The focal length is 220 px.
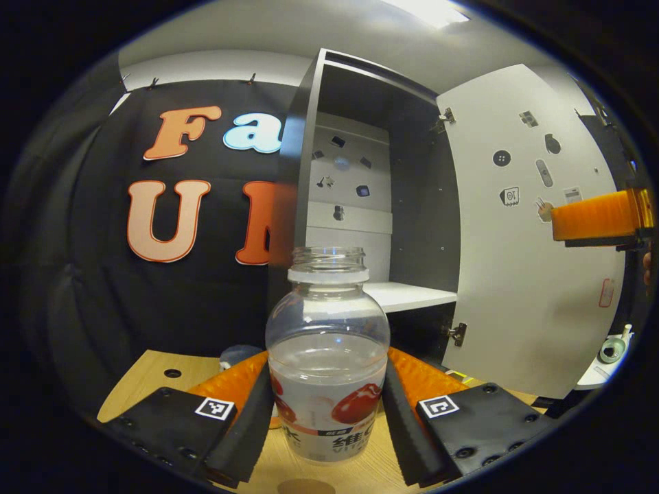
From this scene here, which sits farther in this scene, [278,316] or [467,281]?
[467,281]

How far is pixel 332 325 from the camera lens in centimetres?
9.2

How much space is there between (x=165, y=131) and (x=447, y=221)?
1.030m

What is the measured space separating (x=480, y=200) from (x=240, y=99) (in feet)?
3.296

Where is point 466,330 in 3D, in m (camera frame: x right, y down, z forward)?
(0.285, 0.195, 0.361)

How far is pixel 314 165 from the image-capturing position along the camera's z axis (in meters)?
0.604

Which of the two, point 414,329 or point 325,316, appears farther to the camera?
point 414,329

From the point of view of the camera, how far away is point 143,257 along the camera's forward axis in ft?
1.765

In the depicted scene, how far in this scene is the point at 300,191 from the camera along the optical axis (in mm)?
276

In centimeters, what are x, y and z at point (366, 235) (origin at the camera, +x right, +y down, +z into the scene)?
(10.8, -3.8, 63.5)

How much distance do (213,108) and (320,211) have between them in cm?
70.6

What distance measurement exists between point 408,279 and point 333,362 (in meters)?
0.541

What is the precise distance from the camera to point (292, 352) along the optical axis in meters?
0.089

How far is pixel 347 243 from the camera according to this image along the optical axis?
2.019 ft

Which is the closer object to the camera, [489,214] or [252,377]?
[252,377]

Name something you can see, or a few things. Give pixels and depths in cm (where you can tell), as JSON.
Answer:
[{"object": "wooden table", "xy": [149, 384]}, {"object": "round brown coaster", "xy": [305, 486]}, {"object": "cabinet", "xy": [362, 172], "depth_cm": 65.5}]

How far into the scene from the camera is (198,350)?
591mm

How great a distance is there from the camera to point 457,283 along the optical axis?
0.417m
